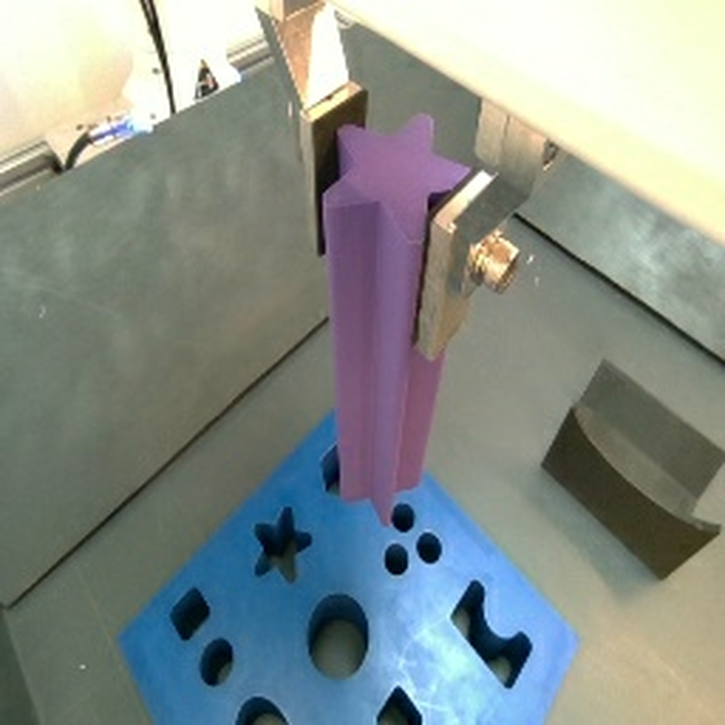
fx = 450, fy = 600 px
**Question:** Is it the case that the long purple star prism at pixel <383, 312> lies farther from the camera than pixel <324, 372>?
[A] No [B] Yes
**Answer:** [A] No

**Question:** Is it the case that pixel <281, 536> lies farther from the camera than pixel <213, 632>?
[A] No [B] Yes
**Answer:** [B] Yes

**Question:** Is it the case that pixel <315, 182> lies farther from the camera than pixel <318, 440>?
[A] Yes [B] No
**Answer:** [B] No

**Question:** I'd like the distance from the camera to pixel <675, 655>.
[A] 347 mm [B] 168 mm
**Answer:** [A] 347 mm

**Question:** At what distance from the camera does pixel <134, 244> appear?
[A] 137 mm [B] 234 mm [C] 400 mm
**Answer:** [C] 400 mm

